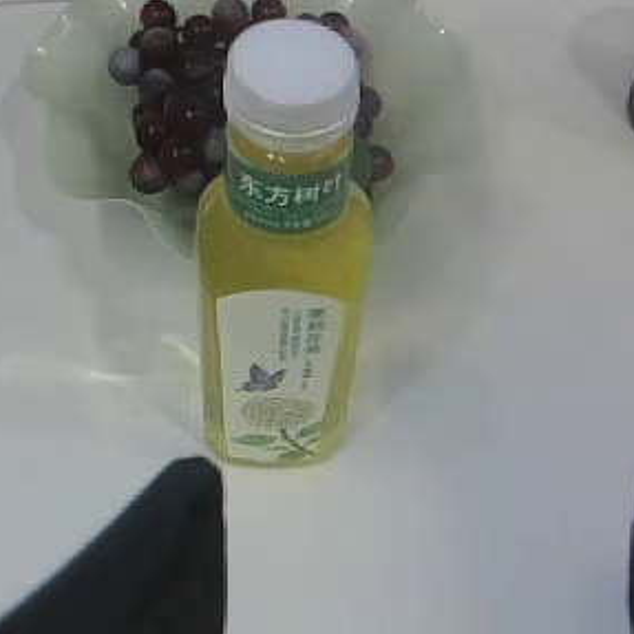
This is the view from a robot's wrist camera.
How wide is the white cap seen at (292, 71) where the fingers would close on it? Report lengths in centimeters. 4 centimeters
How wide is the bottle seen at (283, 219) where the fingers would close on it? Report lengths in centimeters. 6 centimeters
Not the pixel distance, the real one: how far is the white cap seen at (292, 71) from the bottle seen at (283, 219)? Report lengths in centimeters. 5 centimeters
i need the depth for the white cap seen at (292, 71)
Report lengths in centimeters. 32 centimeters
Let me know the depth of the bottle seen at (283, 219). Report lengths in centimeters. 35 centimeters
